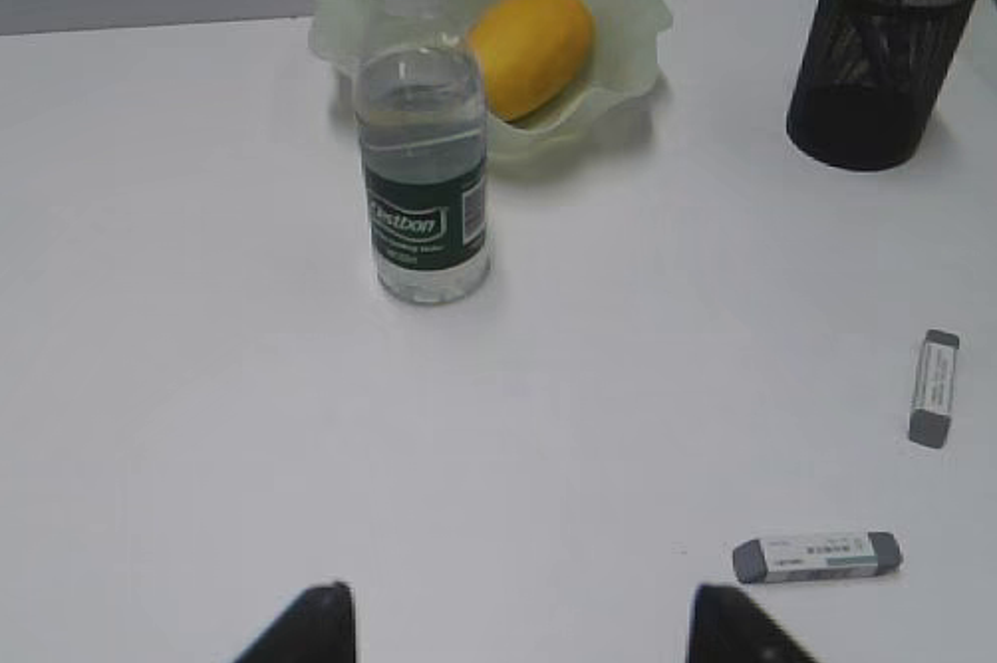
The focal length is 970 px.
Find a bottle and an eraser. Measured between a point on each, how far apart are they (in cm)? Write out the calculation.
Bottle: at (420, 82), depth ~ 41.4 cm
Eraser: at (860, 552), depth ~ 39.5 cm
Offset in the image plane ~ 26.5 cm
Depth offset = 41.4 - 39.5 = 1.9 cm
Total distance = sqrt(offset in the image plane**2 + depth offset**2) = sqrt(26.5**2 + 1.9**2) = 26.6 cm
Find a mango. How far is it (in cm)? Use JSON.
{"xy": [533, 40], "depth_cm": 56.7}
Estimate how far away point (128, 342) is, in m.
0.48
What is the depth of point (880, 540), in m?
0.40
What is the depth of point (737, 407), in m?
0.45
